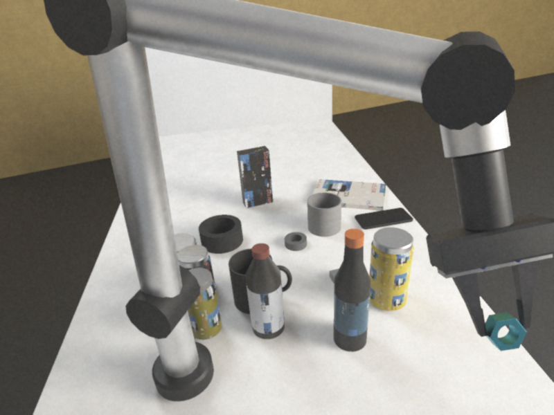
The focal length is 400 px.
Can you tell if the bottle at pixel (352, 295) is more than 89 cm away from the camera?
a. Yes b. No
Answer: b
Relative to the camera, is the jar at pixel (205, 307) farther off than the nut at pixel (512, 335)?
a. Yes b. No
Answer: a
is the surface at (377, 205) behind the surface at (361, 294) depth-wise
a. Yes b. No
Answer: a
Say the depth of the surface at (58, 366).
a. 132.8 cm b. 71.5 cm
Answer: b
